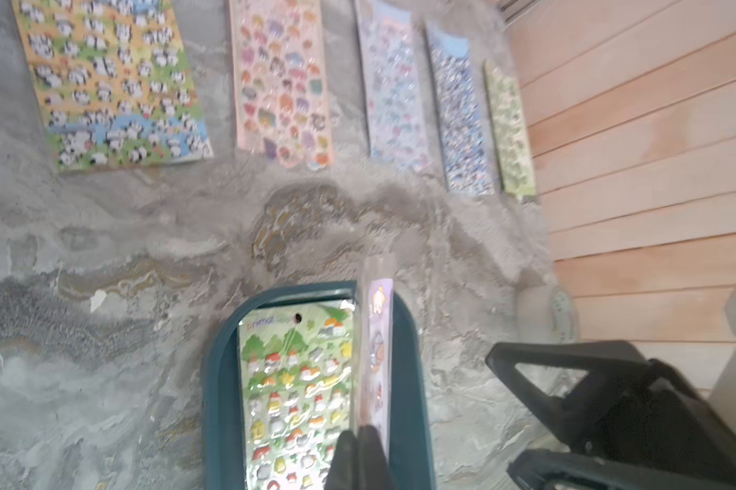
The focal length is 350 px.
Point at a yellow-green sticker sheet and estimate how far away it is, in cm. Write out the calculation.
Pixel: (501, 85)
Endpoints: (498, 67), (521, 196)
Apparent span = sqrt((521 - 498)^2 + (196 - 67)^2) = 131 px
Actual span: about 19.8 cm
Depth = focal length * actual span / apparent span = 350 * 19.8 / 131 = 52.9 cm
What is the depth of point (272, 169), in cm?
30.2
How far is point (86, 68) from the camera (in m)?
0.231
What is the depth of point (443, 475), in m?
0.366
